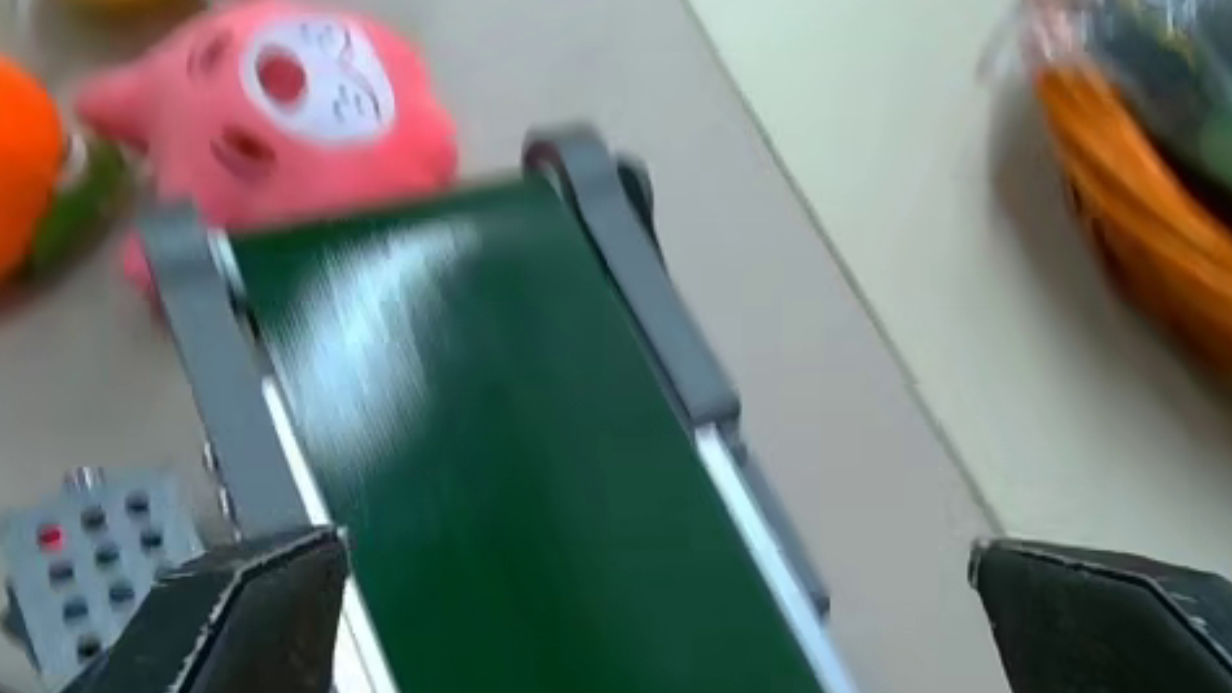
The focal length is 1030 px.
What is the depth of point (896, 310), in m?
0.34
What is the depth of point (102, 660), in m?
0.07
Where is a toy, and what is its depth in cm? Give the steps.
Location: (281, 112)
Opposite edges: (114, 139), (427, 78)
Size in pixels = sqrt((427 - 114)^2 + (139 - 78)^2) = 319 px
Actual size: about 8.9 cm
Distance = focal length * actual size / size in pixels = 1030 * 8.9 / 319 = 28.7 cm
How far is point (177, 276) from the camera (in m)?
0.21
